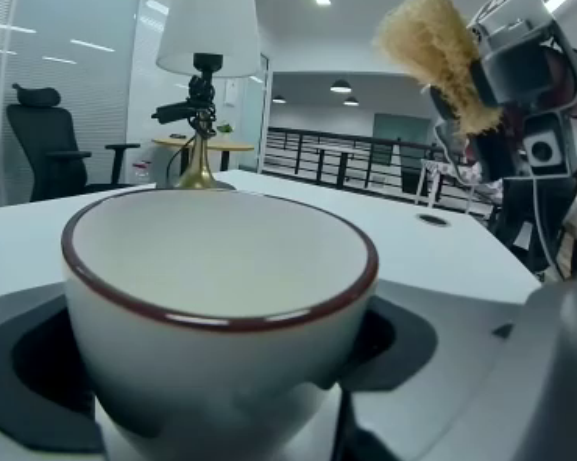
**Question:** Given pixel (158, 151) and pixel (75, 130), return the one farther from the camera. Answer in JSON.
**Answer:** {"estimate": "pixel (158, 151)"}

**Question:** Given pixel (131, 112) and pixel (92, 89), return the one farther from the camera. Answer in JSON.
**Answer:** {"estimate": "pixel (131, 112)"}

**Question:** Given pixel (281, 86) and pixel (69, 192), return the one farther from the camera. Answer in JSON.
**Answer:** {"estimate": "pixel (281, 86)"}

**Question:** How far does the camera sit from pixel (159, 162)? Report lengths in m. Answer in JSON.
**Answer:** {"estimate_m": 2.12}

